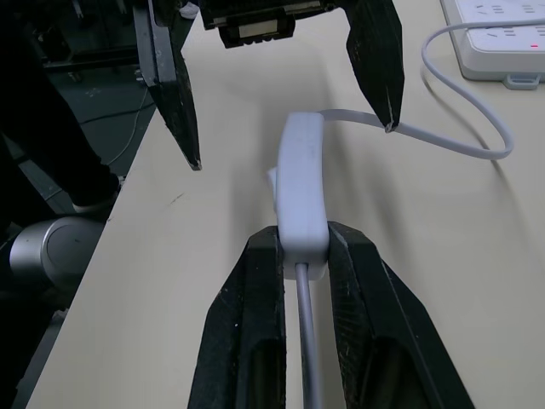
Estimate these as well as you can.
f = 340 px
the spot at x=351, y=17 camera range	13.4 centimetres.
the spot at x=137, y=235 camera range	21.1 centimetres.
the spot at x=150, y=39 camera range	11.3 centimetres.
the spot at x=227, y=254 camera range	19.8 centimetres.
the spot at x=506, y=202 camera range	20.7 centimetres.
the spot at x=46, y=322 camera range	35.9 centimetres.
